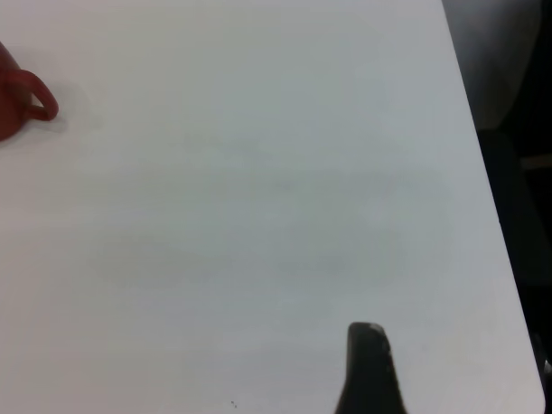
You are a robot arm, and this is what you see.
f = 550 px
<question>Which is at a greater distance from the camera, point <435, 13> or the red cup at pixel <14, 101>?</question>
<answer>Point <435, 13>.</answer>
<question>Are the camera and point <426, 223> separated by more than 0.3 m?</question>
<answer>Yes.</answer>
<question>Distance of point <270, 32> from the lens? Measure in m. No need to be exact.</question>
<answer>~0.65 m.</answer>
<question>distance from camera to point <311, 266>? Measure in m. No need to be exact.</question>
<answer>~0.51 m.</answer>
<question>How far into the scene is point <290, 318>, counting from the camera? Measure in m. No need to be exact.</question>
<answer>~0.48 m.</answer>
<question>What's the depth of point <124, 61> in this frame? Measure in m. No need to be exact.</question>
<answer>~0.63 m.</answer>
